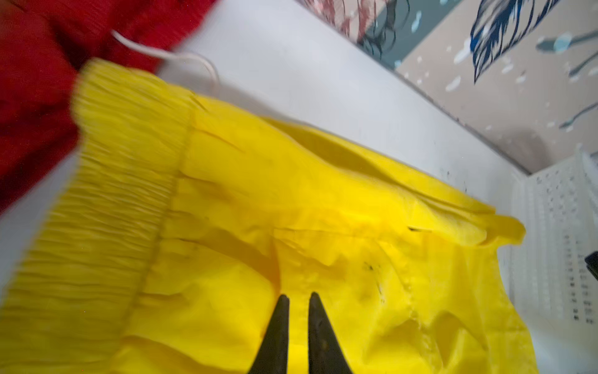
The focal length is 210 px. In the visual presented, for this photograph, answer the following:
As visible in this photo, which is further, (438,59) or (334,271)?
(438,59)

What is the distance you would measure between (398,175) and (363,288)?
0.16 meters

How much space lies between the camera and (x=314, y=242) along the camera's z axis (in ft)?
0.64

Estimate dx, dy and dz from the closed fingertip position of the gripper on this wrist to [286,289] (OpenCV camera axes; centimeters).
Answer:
(-0.8, 2.8, 7.1)

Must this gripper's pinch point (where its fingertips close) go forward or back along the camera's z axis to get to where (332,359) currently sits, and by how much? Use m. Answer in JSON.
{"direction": "back", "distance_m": 0.033}

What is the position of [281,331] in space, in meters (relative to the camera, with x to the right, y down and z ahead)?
(-0.005, 0.047, 0.071)

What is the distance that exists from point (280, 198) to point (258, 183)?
0.02 metres

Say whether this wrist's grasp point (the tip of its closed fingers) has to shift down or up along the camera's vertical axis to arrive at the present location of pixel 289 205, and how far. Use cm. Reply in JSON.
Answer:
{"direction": "up", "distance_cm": 3.2}

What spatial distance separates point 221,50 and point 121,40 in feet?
0.29

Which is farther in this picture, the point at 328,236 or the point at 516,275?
the point at 516,275

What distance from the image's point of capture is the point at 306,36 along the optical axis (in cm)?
28.2

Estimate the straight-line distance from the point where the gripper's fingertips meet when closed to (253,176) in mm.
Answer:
99

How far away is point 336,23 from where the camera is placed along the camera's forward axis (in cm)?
34.0

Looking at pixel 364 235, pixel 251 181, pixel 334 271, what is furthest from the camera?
pixel 364 235

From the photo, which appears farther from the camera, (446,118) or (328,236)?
(446,118)

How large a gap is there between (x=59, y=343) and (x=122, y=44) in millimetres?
177

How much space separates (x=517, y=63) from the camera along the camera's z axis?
0.35 meters

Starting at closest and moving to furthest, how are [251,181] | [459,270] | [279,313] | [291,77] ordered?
[279,313] < [251,181] < [291,77] < [459,270]

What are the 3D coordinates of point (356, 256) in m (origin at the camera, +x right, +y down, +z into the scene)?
(0.059, 0.069, 0.210)

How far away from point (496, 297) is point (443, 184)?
17.1cm

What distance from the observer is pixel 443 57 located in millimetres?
361

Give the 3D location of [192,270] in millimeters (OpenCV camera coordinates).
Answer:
(-70, 55, 140)

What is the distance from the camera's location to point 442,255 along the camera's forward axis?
11.23 inches

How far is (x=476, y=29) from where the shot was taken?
1.046 feet

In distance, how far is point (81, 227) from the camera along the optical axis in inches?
4.50

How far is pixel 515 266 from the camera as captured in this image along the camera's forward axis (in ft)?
1.27

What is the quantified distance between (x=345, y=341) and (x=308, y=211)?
0.10m
